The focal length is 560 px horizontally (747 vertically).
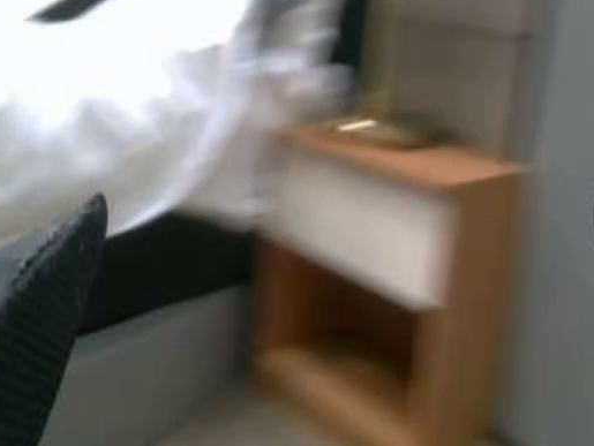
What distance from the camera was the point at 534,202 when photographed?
110.9 centimetres

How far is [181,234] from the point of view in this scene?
3.334 ft

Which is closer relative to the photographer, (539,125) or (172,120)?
(172,120)

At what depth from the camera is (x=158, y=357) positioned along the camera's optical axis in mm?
1019

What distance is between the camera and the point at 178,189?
88.1 centimetres

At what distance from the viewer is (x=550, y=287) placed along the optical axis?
1117mm

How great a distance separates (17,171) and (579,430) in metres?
1.066

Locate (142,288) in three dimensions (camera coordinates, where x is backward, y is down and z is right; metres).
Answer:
(-0.970, 0.083, -0.265)

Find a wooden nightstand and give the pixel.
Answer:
[391, 288]

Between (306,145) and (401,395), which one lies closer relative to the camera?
(306,145)

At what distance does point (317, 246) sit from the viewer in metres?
1.009

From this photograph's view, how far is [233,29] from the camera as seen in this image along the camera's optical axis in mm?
951

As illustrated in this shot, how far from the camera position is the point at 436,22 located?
1162 mm

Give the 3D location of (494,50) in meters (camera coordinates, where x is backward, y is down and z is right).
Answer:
(-1.096, -0.257, 0.387)

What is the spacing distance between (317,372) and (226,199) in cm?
36.1

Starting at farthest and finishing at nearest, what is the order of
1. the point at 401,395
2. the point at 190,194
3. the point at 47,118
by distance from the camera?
the point at 401,395
the point at 190,194
the point at 47,118

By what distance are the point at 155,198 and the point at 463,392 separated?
679 millimetres

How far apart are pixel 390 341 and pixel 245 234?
0.407 m
